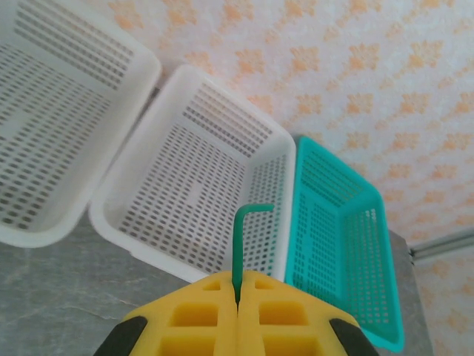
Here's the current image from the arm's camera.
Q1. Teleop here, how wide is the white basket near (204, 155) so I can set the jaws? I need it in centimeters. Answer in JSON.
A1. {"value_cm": 26.1}

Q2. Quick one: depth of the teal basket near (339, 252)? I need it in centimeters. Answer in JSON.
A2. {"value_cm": 65.5}

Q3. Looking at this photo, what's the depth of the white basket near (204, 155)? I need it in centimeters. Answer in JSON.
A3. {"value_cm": 56.2}

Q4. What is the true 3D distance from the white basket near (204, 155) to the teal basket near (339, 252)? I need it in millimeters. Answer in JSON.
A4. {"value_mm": 374}

